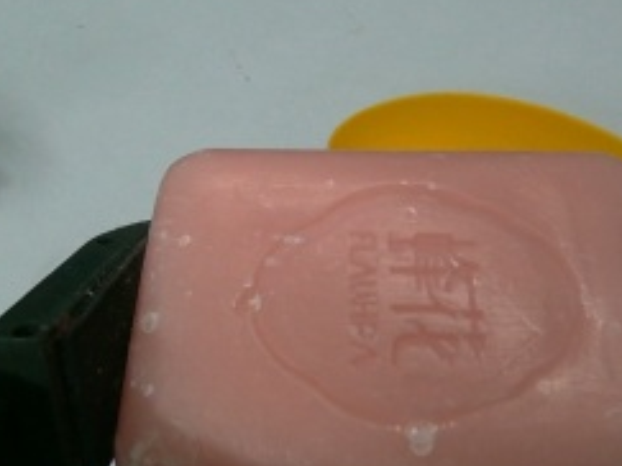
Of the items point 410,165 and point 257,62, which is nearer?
point 410,165

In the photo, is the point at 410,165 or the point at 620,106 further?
the point at 620,106

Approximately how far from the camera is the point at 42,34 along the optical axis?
41.4 centimetres

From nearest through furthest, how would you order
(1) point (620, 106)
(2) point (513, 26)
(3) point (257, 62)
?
(1) point (620, 106), (2) point (513, 26), (3) point (257, 62)

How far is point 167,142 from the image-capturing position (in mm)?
316

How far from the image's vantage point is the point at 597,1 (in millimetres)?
294

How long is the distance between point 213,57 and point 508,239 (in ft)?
0.999

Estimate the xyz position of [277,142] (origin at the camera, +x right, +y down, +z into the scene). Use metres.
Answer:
(-0.017, -0.048, 0.294)

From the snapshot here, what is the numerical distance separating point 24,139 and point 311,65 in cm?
18.2

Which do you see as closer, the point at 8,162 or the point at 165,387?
the point at 165,387

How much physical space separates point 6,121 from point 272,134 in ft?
0.614

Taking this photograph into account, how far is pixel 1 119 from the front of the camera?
1.208 feet

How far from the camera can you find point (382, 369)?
7.1cm

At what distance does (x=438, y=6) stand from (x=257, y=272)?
0.294 m

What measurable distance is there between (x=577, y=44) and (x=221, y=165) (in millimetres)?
261

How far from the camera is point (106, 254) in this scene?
0.084 metres

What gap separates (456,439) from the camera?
0.067m

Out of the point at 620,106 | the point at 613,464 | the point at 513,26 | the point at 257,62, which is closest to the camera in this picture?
the point at 613,464

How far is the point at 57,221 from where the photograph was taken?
0.993ft

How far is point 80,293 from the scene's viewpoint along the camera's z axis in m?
0.073

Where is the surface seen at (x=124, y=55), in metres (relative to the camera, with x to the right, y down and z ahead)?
(-0.122, -0.117, 0.373)

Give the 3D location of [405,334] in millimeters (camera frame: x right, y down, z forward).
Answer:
(12, 13, 72)
